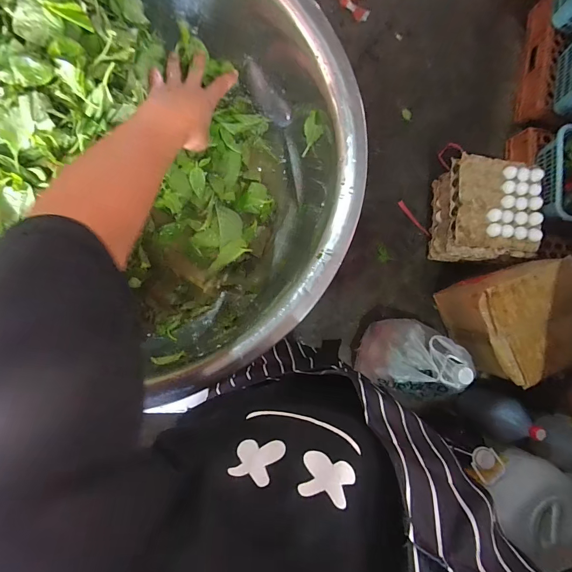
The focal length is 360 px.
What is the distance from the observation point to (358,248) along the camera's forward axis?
1.197 meters

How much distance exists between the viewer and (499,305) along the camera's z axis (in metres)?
1.013

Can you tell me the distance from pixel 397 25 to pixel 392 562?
5.308ft

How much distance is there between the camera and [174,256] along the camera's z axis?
1.663 ft

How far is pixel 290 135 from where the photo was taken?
1.677ft

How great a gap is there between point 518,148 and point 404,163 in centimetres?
44.7

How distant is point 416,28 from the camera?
4.306 ft

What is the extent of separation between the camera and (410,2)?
4.179 ft

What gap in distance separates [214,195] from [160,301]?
16.9 cm

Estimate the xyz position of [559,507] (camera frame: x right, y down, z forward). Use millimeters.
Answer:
(723, 586, 950)

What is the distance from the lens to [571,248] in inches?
46.41

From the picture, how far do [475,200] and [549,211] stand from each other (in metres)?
0.255

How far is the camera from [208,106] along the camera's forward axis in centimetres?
44.6

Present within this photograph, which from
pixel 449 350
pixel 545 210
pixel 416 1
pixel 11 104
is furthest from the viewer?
pixel 416 1

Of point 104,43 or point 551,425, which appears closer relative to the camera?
point 104,43

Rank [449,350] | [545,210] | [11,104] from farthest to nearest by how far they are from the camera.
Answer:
1. [545,210]
2. [449,350]
3. [11,104]

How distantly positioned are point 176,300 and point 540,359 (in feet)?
3.332

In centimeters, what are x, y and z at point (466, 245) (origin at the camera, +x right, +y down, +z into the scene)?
(56.3, -12.5, 111.7)

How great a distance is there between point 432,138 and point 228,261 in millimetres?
1077

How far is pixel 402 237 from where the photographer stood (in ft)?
3.966

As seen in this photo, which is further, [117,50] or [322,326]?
[322,326]

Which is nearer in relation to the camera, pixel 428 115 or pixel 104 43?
pixel 104 43

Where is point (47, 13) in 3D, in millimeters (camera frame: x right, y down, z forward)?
(-232, -265, 349)
